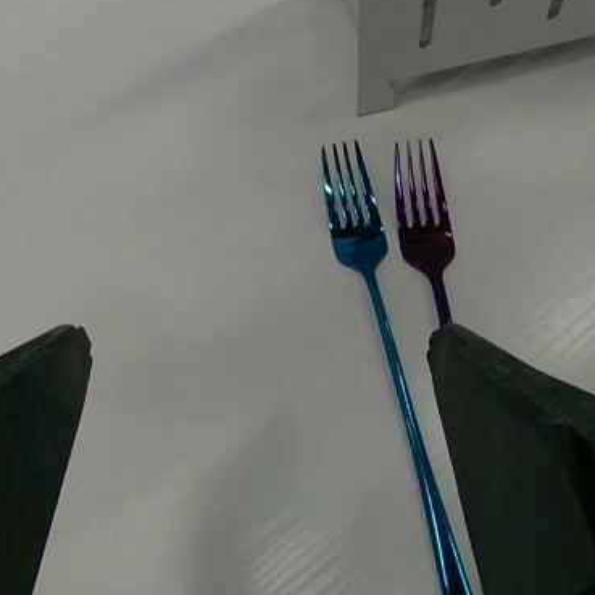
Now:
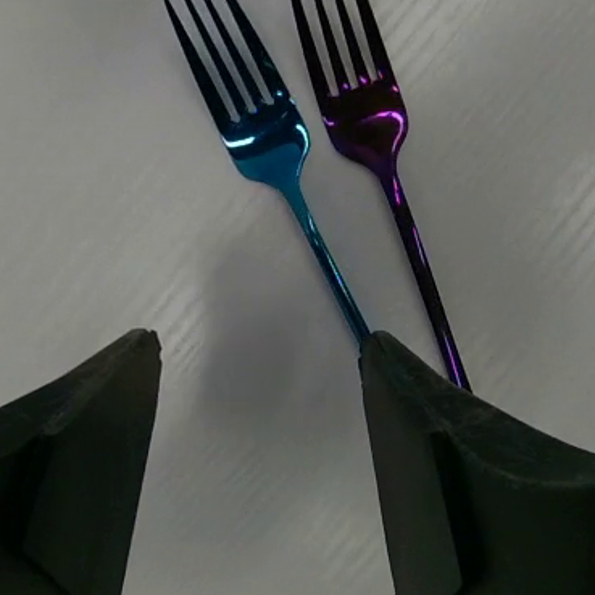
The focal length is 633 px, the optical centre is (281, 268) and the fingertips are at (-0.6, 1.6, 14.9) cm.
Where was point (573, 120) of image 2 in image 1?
[570, 274]
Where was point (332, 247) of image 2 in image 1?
[390, 315]
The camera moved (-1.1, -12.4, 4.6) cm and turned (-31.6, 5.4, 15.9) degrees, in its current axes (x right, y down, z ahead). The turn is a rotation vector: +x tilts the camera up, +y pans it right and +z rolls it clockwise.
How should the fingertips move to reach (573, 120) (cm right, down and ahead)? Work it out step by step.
In image 1: (570, 274)
Lens distortion: small
With the camera's turn undone = (570, 274) rotated by (31.6, -5.4, -15.9) degrees = (485, -193)
Shift in y = -193 − 120 = -313 px
Pixels from centre = -193 − 268 = -461 px
Depth = (focal length × move down − pixels from centre × move ahead) / shift = (633 × (-12.4) − (-461) × 4.6) / (-313) = (-7849.2 − (-2120.6)) / (-313) = -5728.6 / (-313) = 18.3 cm
Right of the camera = (x − centre x) × depth / focal length = (573 − 281) × 18.3 / 633 = 8.4 cm
Down from the camera = (y − centre y) × depth / focal length = (120 − 268) × 18.3 / 633 = -4.3 cm
From the fingertips = (right, down, depth) − fingertips = (8.4, -4.3, 18.3) − (-0.6, 1.6, 14.9) = (9.0, -5.9, 3.4) cm
If I closed now, would that point be between the fingertips? no
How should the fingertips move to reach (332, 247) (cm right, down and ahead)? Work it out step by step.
In image 1: (390, 315)
Lens distortion: small
With the camera's turn undone = (390, 315) rotated by (31.6, -5.4, -15.9) degrees = (295, -82)
Shift in y = -82 − 247 = -329 px
Pixels from centre = -82 − 268 = -350 px
Depth = (focal length × move down − pixels from centre × move ahead) / shift = (633 × (-12.4) − (-350) × 4.6) / (-329) = (-7849.2 − (-1610)) / (-329) = -6239.2 / (-329) = 19.0 cm
Right of the camera = (x − centre x) × depth / focal length = (332 − 281) × 19.0 / 633 = 1.5 cm
Down from the camera = (y − centre y) × depth / focal length = (247 − 268) × 19.0 / 633 = -0.6 cm
From the fingertips = (right, down, depth) − fingertips = (1.5, -0.6, 19.0) − (-0.6, 1.6, 14.9) = (2.1, -2.2, 4.1) cm
If I closed now, would that point be between the fingertips? no
